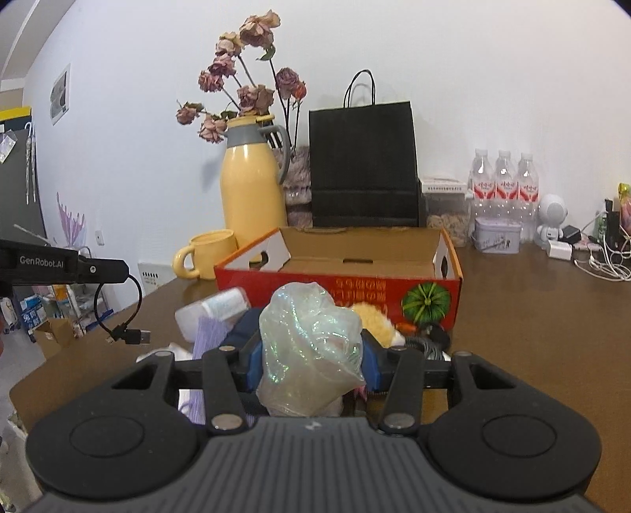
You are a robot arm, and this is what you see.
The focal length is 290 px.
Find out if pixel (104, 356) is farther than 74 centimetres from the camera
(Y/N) N
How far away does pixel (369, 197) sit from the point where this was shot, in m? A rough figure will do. It's 0.65 metres away.
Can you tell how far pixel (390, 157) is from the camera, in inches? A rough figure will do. About 24 inches.
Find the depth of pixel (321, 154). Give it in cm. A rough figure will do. Its depth is about 66 centimetres.
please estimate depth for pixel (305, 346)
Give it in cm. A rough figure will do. Maybe 12 centimetres.
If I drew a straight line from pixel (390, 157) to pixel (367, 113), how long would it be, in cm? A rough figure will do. My estimate is 11 centimetres.
